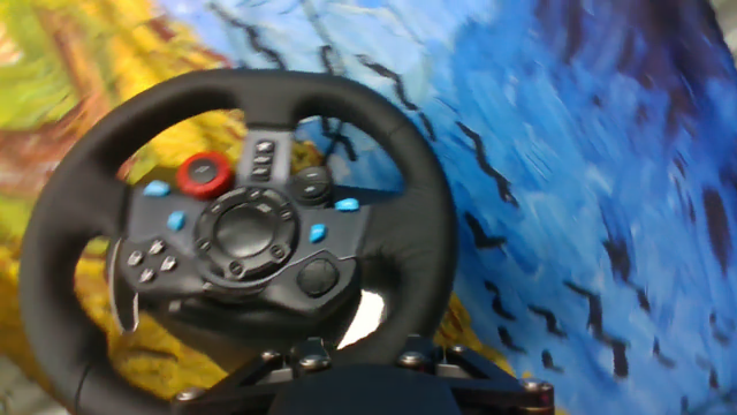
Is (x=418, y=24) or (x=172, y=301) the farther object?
(x=418, y=24)

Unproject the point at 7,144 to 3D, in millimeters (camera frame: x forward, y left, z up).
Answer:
(512, 357, 57)

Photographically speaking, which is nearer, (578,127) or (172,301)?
(172,301)

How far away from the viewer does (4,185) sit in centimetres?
52.6

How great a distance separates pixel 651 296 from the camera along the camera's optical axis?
1.571ft

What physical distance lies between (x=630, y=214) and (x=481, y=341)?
18.2 centimetres

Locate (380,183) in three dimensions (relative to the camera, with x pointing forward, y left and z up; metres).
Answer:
(0.475, -0.008, 0.017)

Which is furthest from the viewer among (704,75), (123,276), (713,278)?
(713,278)

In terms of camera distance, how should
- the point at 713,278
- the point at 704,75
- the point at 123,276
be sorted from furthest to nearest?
the point at 713,278
the point at 704,75
the point at 123,276

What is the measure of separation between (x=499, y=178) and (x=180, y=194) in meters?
0.267

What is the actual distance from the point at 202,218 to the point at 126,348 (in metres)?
0.316

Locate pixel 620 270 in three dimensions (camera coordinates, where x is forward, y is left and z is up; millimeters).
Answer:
(475, -225, -61)

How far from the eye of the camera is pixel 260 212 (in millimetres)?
337

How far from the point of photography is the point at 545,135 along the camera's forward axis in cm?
44.6

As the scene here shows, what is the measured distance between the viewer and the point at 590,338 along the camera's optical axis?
0.500 metres

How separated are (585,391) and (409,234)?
0.328 meters

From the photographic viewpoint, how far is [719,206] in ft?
1.449

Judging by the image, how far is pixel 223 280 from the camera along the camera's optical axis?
0.320 meters

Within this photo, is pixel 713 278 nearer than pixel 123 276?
No

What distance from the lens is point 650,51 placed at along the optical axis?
41.3 cm

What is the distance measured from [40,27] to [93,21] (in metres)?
0.054

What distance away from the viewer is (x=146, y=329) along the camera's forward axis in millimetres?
558

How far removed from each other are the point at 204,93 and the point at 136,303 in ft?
0.495
